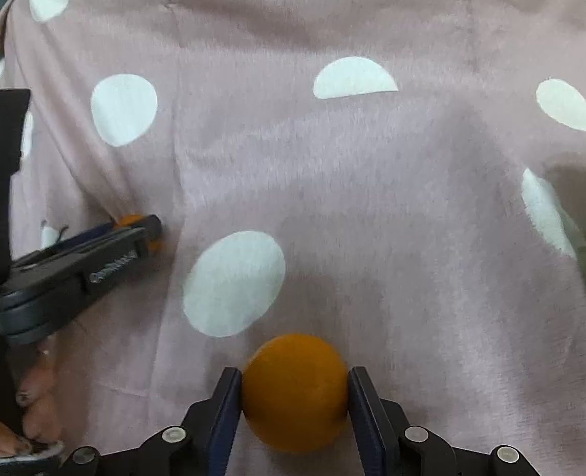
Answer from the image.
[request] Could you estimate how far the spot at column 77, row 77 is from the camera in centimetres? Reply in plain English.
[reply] Around 21.9 centimeters.
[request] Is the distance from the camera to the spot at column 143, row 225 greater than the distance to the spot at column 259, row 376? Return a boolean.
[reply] true
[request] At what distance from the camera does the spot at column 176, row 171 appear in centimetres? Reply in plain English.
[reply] It's 23.1 centimeters away.
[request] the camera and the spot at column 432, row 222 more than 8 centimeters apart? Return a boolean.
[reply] true
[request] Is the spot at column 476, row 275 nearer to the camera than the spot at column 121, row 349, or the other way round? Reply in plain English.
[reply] The spot at column 476, row 275 is nearer the lens.
